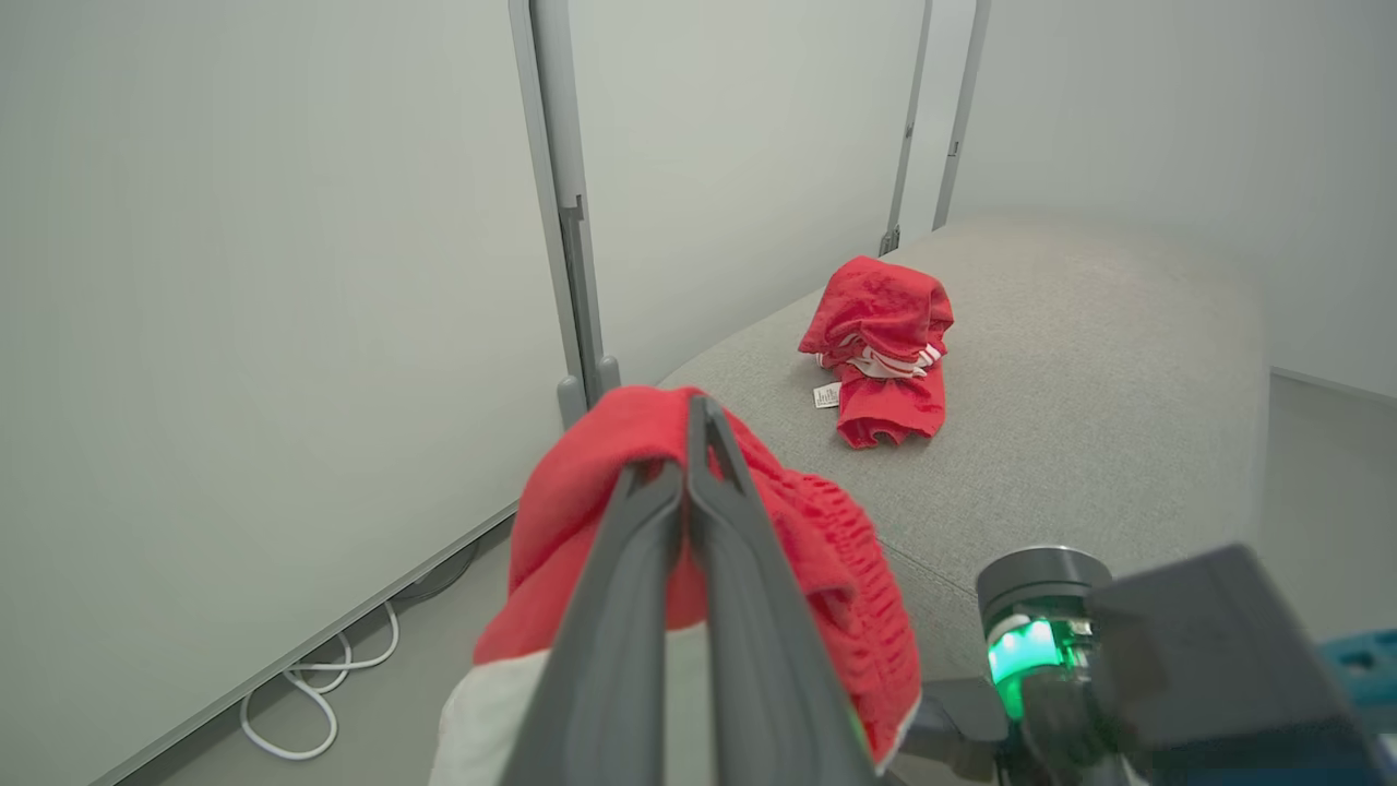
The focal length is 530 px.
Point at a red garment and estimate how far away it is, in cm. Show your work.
Position in the image: (885, 304)
Edge pixels: (866, 446), (882, 263)
Span in pixels = sqrt((882 - 866)**2 + (446 - 263)**2) = 184 px
Physical span ~ 16.9 cm
Depth = focal length * physical span / span in pixels = 530 * 16.9 / 184 = 48.7 cm
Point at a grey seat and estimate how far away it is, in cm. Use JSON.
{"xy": [1094, 454], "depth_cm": 44.4}
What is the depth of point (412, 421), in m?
0.644
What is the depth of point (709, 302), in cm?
102.4
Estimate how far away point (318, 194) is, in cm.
49.5
